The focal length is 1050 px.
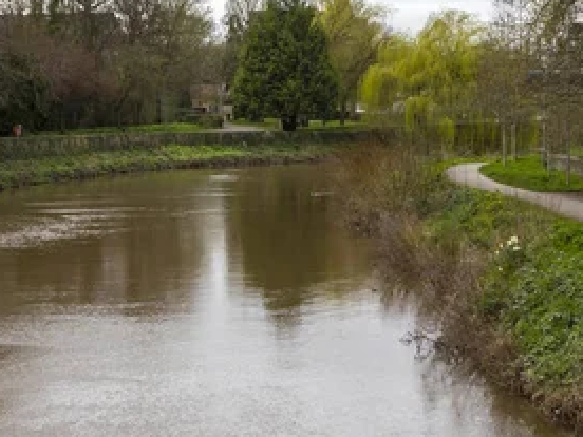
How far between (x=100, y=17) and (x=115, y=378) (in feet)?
160

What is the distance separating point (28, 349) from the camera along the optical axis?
13430 mm

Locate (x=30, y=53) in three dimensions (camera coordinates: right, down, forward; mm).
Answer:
(-11277, -7121, 44736)

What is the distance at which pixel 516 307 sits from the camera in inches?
504

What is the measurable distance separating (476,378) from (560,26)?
931cm

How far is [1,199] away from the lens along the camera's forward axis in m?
34.5

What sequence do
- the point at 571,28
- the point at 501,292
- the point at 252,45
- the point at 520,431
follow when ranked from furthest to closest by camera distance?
the point at 252,45 → the point at 571,28 → the point at 501,292 → the point at 520,431

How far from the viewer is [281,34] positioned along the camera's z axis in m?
56.0

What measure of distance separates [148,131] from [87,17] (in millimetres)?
8128

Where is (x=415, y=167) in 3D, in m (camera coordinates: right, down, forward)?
(3.02, -1.25, 25.65)

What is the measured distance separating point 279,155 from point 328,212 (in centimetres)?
2543

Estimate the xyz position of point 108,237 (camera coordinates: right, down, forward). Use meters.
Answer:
(-4.27, 0.44, 24.33)

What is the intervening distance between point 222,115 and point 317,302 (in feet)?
198

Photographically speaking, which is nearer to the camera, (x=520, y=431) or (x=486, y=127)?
(x=520, y=431)

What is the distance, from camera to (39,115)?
5121cm

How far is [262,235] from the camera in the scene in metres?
24.8

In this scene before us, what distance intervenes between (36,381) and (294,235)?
13261 millimetres

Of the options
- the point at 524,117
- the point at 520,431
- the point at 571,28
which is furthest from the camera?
the point at 524,117

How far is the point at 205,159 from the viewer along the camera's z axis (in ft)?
169

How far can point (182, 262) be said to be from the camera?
2068 cm

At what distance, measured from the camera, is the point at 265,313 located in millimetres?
15668

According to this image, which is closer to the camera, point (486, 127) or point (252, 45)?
point (486, 127)

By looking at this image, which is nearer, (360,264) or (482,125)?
(360,264)
